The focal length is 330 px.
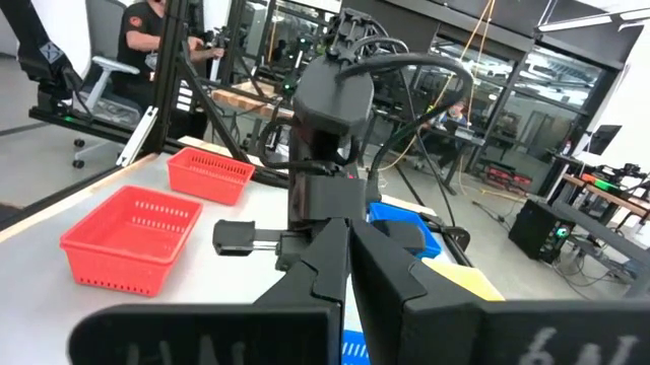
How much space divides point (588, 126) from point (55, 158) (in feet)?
18.09

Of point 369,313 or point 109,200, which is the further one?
point 109,200

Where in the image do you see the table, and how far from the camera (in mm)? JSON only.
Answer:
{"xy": [229, 282], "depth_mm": 441}

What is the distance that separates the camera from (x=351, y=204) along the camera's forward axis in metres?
0.24

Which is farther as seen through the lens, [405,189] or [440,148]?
[440,148]

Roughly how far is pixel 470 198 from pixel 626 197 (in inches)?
63.51

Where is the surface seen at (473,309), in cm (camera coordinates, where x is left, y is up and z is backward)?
(-1.7, -1.4, -3.6)

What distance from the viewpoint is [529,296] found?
7.912 feet

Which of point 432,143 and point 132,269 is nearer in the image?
point 132,269

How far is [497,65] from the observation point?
415.0 centimetres

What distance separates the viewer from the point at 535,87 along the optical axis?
4.26 meters

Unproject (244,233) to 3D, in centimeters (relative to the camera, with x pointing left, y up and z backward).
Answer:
(6.2, -4.2, -26.0)

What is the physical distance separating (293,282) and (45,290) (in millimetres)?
410

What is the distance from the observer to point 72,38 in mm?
2098

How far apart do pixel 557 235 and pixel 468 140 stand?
138.6 centimetres

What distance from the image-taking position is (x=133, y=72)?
196.9 centimetres

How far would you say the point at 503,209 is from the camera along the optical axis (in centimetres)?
417.8

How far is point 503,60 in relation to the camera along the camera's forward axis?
4130 mm
